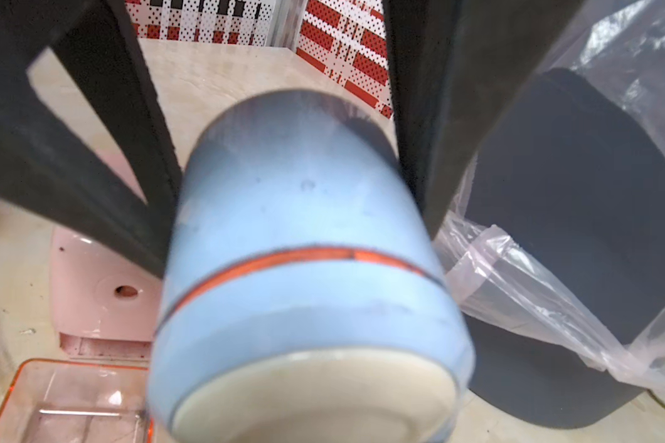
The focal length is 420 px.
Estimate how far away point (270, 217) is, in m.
0.067
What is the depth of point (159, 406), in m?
0.064
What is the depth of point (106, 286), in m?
0.162
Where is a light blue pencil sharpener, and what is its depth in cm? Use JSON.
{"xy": [312, 350], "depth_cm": 5.7}
